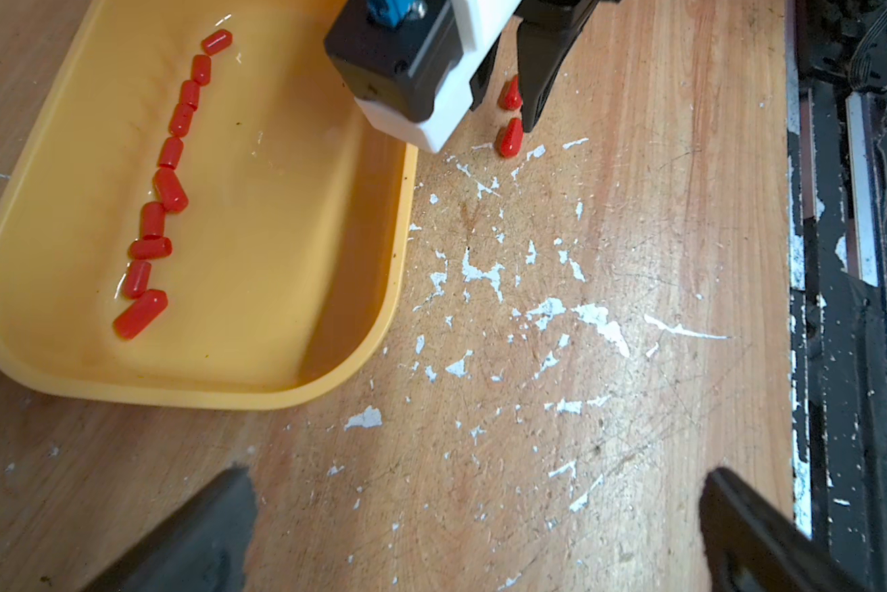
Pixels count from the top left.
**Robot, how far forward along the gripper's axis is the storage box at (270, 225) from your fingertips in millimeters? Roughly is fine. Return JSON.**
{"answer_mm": 169}

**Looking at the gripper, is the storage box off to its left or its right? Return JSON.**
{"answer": "left"}

